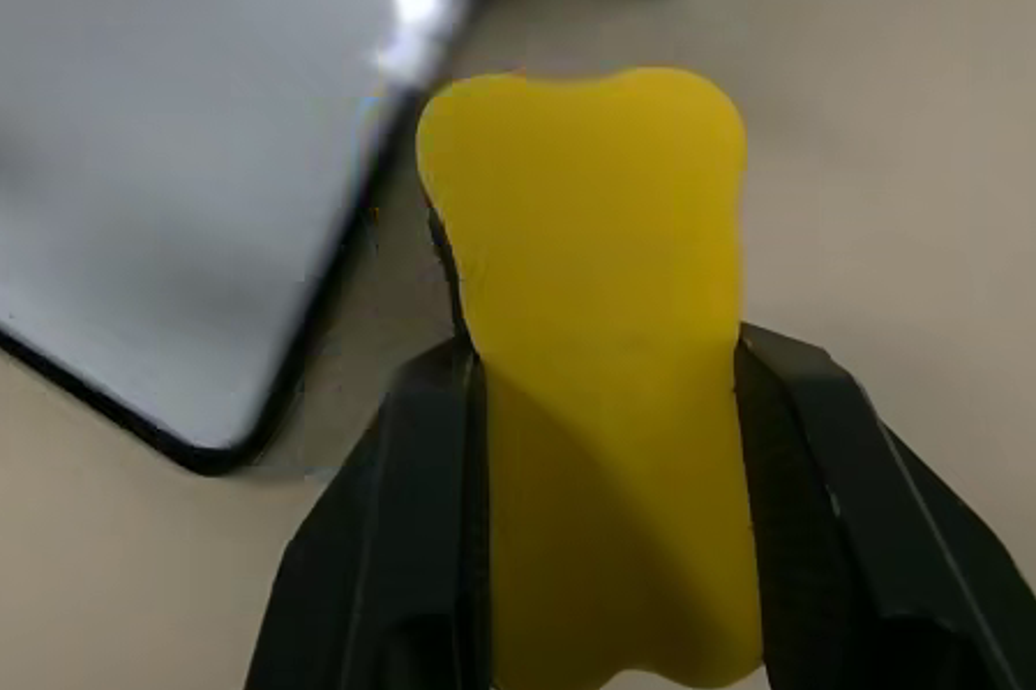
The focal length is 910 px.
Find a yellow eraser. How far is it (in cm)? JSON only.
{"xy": [594, 351], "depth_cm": 9.3}
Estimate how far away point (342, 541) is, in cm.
6.8
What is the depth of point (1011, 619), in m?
0.062
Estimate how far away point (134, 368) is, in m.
0.176
